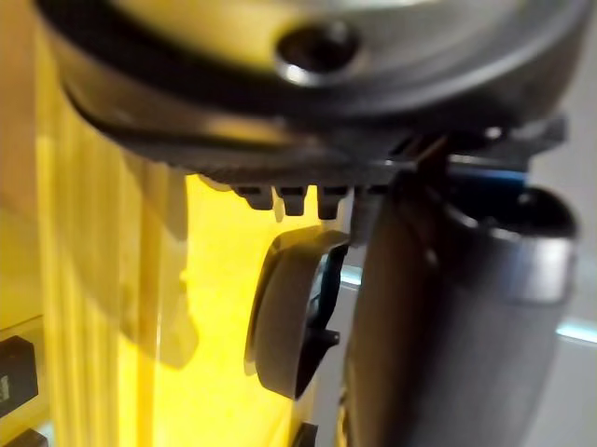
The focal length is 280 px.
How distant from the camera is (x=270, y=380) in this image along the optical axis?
21.0 cm

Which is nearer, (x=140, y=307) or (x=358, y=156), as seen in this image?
(x=358, y=156)

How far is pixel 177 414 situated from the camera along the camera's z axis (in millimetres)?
143

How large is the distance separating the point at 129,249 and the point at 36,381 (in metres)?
0.704

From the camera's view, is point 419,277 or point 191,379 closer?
point 419,277

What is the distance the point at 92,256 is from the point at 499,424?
116mm

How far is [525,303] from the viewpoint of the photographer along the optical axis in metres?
0.041

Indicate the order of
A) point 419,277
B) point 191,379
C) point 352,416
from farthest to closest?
1. point 191,379
2. point 352,416
3. point 419,277

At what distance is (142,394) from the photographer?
11.6cm

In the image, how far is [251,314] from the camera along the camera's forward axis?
0.205 metres

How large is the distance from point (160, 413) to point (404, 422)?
0.125 m

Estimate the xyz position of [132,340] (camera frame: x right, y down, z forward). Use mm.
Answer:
(-68, 39, 107)

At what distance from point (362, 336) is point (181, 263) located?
0.290 ft

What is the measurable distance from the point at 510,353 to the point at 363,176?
0.149 ft

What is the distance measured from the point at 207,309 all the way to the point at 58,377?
0.062 meters

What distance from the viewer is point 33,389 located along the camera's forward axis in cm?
52.6

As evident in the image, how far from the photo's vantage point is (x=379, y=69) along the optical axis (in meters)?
0.043

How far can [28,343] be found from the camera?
51.0cm

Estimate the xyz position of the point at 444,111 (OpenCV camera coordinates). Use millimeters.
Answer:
(22, -21, 46)

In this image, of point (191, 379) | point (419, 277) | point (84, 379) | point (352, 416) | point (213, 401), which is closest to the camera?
point (419, 277)

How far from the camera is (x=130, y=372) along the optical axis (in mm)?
109

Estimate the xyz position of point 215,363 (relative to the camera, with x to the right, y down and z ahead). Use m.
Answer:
(-0.059, 0.077, 0.173)

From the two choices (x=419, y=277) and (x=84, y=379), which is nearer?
(x=419, y=277)
